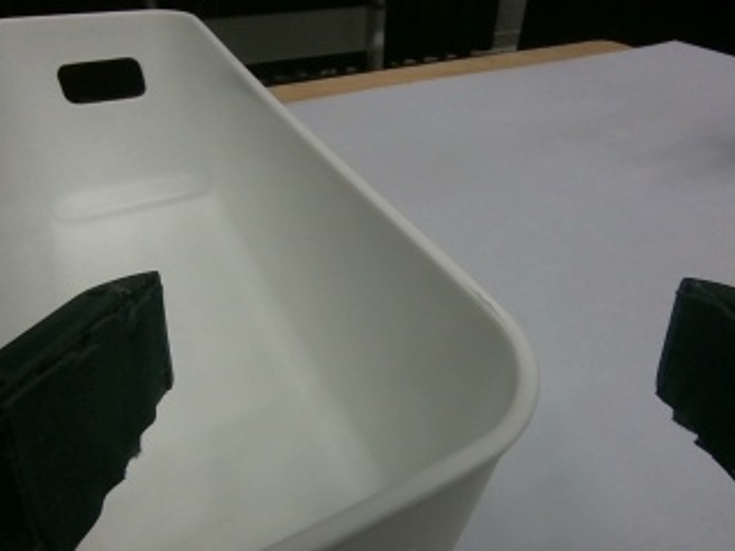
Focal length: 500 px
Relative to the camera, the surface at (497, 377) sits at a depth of 9 centimeters.
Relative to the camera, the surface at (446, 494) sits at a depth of 8 centimeters.
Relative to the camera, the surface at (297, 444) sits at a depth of 17 centimeters.
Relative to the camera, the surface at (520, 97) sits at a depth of 45 centimeters.
